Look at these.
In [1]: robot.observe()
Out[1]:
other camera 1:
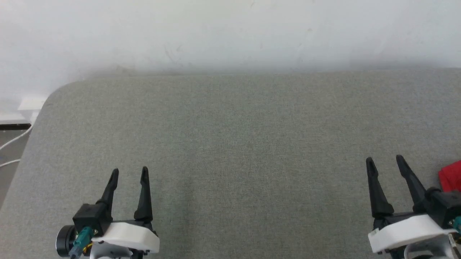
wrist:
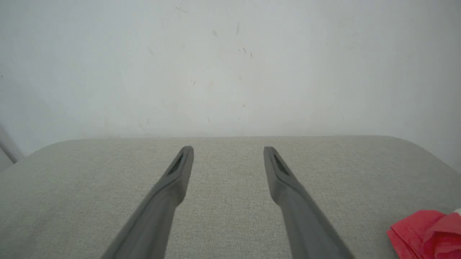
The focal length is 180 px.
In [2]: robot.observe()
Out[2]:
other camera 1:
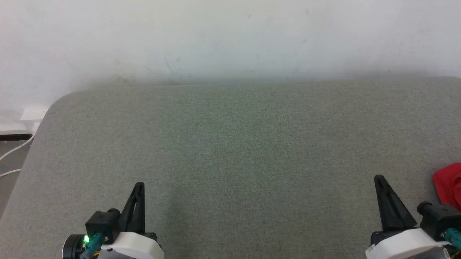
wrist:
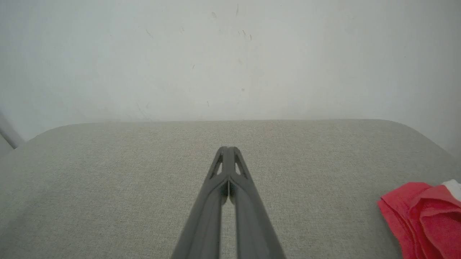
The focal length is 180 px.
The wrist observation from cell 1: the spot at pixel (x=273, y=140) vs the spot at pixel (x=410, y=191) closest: The spot at pixel (x=410, y=191)
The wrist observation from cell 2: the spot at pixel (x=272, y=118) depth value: 63.5 cm
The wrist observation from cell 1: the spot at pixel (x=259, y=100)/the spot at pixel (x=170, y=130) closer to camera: The spot at pixel (x=259, y=100)
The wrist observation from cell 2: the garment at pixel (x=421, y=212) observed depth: 17.9 cm
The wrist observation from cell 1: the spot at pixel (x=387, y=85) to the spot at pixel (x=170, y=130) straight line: 71.3 cm
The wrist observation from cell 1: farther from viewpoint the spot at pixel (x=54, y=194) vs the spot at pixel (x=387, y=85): The spot at pixel (x=387, y=85)
